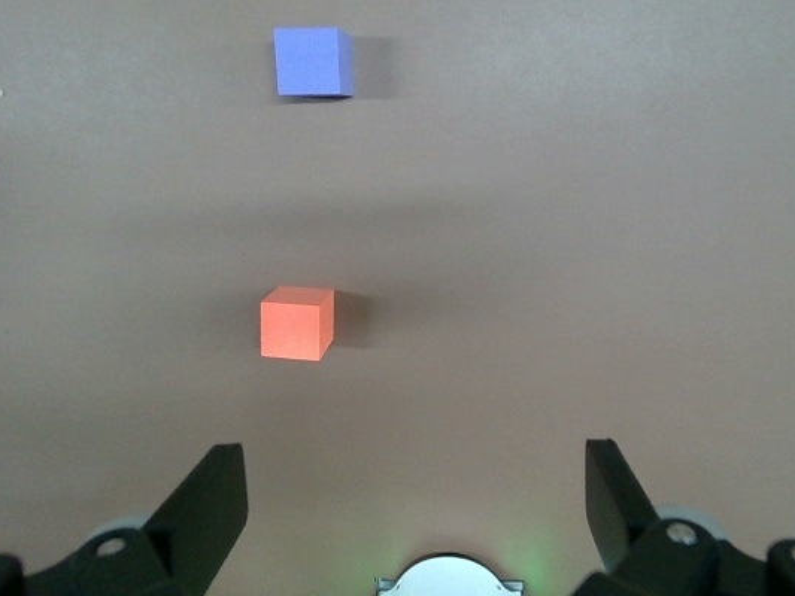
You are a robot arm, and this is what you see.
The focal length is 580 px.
the orange block at (296,313) how wide
Answer in m. Reply in plain English. My estimate is 0.073 m.
Check whether the width of the blue block at (312,55) is under 0.04 m. (yes/no) no
Depth estimate for the blue block at (312,55), please. Answer in m. Reply in plain English. 0.528 m from the camera.
